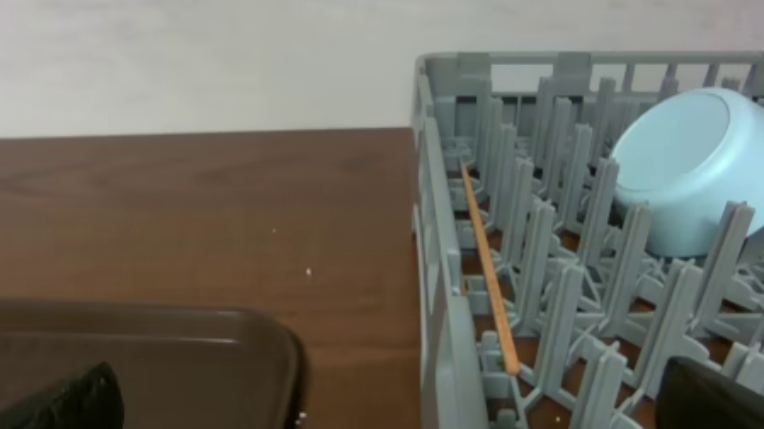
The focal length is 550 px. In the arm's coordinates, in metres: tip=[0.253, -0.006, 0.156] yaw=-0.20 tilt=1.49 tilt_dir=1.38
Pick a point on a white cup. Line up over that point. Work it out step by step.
White cup: pixel (708, 150)
Where the gripper would land: below the image
Error right in the image ≈ 0.193 m
Error up in the image ≈ 0.235 m
Image right, in the arm's axes = (cos(yaw), sin(yaw)) = (cos(-0.20), sin(-0.20)) = (0.980, -0.199)
Image up, in the arm's axes = (-sin(yaw), cos(yaw)) = (0.199, 0.980)
Move = error right × image right + error up × image up = 0.193 × (0.980, -0.199) + 0.235 × (0.199, 0.980) = (0.236, 0.192) m
Target = tip + move = (0.253, -0.006) + (0.236, 0.192) = (0.489, 0.186) m
Length of the move = √(0.236² + 0.192²) = 0.304 m
Lined up already (within 0.02 m)? 0.304 ≥ 0.02, so no
